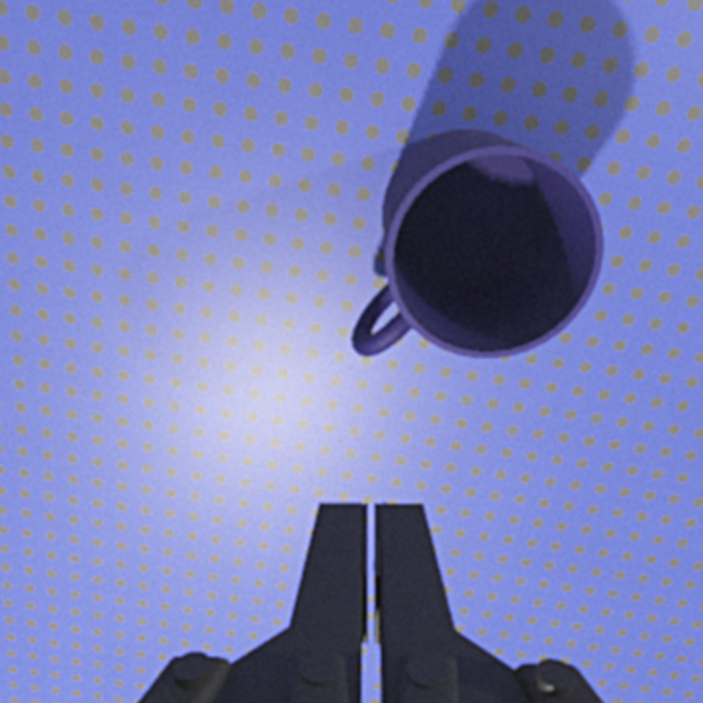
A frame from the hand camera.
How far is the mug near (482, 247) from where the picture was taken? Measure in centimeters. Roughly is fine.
approx. 37 cm
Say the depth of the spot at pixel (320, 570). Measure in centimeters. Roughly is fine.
approx. 10 cm
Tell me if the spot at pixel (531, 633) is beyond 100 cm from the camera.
no
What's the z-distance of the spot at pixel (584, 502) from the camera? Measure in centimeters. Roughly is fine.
approx. 44 cm
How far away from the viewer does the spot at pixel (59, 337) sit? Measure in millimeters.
approx. 403 mm
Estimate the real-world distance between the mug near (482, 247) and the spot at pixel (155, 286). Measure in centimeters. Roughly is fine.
approx. 19 cm
